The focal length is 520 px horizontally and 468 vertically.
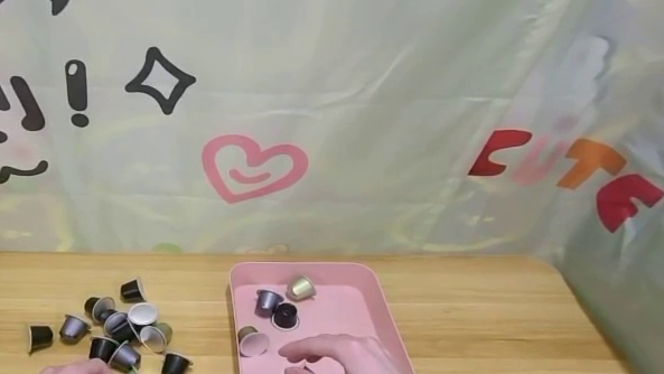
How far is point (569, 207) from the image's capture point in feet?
2.56

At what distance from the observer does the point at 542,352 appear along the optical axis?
697 millimetres

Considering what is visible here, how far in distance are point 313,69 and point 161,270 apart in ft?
1.18

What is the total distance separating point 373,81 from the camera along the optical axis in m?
0.56

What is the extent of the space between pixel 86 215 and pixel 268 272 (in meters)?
0.26

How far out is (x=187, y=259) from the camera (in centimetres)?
71.9

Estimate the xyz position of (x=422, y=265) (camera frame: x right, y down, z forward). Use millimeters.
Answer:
(126, 127, 806)

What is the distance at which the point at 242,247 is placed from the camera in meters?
0.74

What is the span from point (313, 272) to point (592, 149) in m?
0.36

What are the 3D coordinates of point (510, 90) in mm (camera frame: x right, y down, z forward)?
(178, -109, 629)

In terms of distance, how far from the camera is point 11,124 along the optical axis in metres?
0.51

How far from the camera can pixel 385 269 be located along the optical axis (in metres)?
0.79

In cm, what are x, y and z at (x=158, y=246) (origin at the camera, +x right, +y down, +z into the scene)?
(-24.3, 9.2, 71.6)

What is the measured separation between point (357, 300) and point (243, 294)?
0.15m

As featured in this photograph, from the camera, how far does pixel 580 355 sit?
2.320 ft

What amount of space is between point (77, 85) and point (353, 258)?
47.4cm

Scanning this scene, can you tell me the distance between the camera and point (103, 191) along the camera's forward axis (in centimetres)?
61.7
